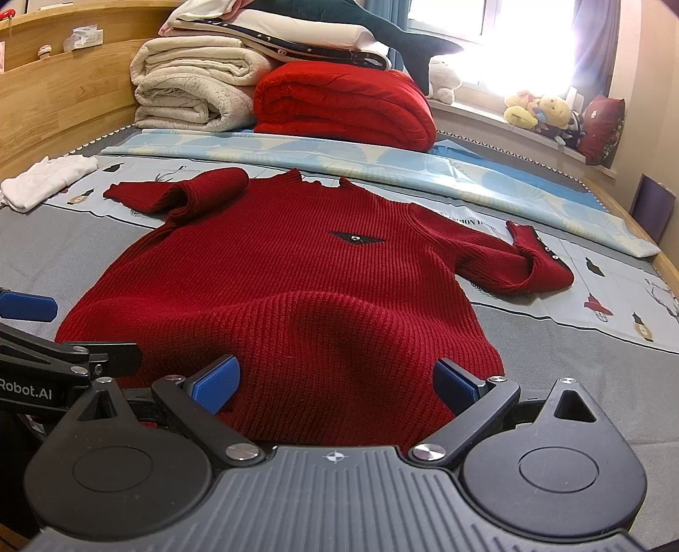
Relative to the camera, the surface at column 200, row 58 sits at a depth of 33.7 in.
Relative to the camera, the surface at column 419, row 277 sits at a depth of 16.1 in.
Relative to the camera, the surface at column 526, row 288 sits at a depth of 16.4 in.
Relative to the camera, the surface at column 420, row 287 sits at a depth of 15.4 in.
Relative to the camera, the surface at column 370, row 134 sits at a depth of 35.1 in.
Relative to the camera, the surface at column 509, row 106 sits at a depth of 47.3 in.
